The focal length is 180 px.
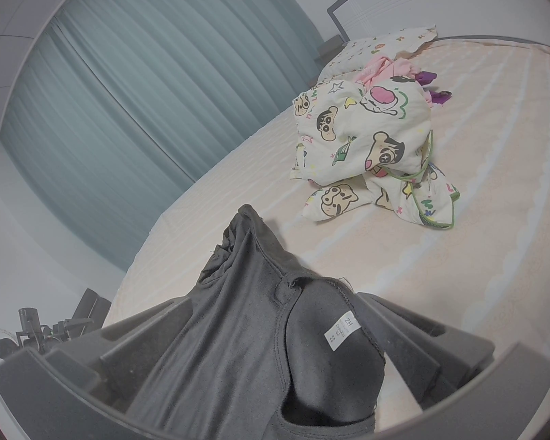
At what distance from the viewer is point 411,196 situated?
15.3 cm

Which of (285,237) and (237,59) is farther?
(237,59)

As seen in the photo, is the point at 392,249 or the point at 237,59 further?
the point at 237,59

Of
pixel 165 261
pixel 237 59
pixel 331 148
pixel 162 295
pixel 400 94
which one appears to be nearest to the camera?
pixel 400 94

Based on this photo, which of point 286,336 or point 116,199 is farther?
point 116,199

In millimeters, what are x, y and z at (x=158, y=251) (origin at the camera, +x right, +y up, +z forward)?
(-463, -130, 622)

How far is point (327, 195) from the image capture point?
220mm

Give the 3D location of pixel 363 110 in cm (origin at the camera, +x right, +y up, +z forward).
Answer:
(9.7, 11.7, 16.0)

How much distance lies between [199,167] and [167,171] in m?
0.305

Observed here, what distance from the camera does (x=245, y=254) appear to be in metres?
0.251

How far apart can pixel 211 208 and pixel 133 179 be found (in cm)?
140.0

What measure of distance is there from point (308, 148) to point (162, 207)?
68.38 inches

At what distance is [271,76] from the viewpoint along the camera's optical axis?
1.186 m

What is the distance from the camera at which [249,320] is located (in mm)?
189

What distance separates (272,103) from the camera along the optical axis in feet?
4.269

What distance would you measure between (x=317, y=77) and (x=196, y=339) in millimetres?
1831

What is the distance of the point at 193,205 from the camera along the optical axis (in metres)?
0.752

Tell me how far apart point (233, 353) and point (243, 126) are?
1.512 meters

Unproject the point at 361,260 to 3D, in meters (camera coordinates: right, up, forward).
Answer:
(0.088, -0.042, 0.170)

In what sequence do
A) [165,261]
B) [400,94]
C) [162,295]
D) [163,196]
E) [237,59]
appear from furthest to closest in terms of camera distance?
1. [163,196]
2. [237,59]
3. [165,261]
4. [162,295]
5. [400,94]

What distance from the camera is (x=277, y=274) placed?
7.88 inches

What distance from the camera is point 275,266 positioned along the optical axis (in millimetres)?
184

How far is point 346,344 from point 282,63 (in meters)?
1.726
